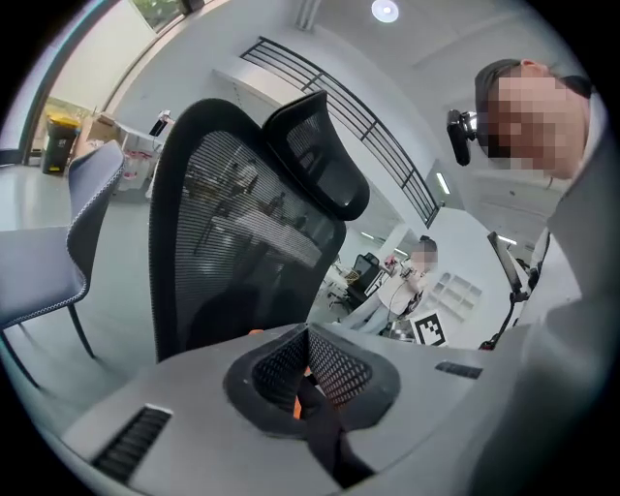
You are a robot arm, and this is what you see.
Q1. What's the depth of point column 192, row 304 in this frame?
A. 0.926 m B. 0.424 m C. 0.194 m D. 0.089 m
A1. C. 0.194 m

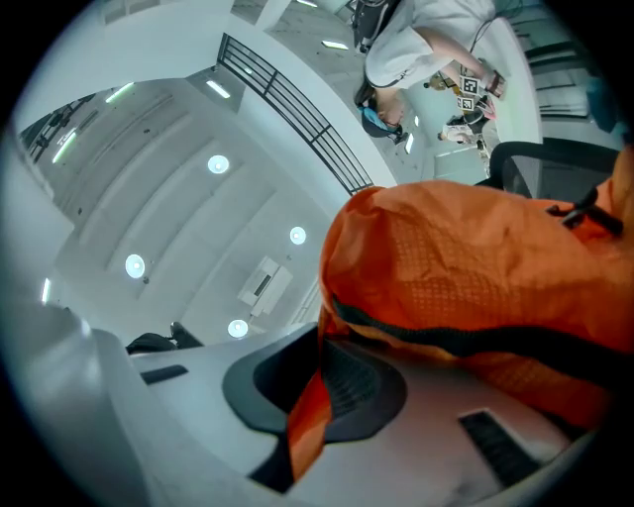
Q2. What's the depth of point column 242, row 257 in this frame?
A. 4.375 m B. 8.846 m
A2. A. 4.375 m

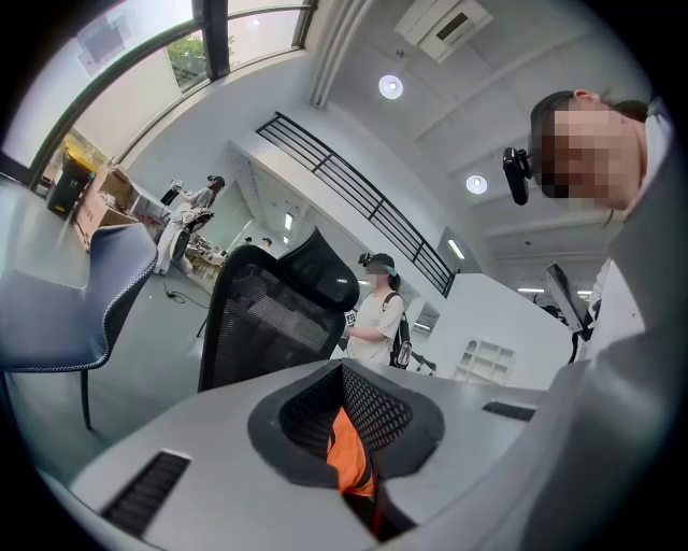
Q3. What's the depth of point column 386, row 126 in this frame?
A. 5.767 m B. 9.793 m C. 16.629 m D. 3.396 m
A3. D. 3.396 m

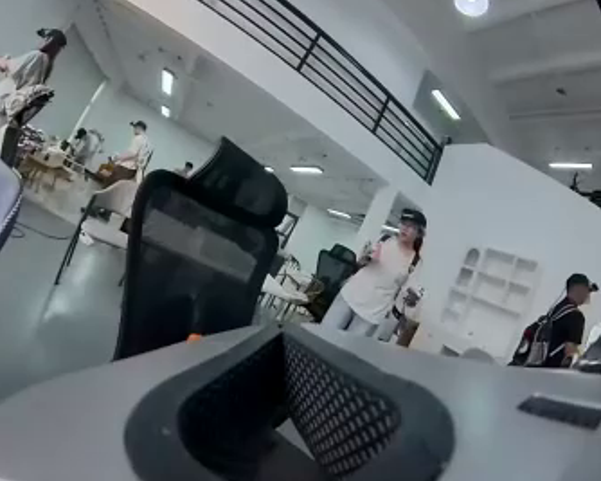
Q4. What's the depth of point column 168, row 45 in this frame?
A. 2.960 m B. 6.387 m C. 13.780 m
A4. A. 2.960 m

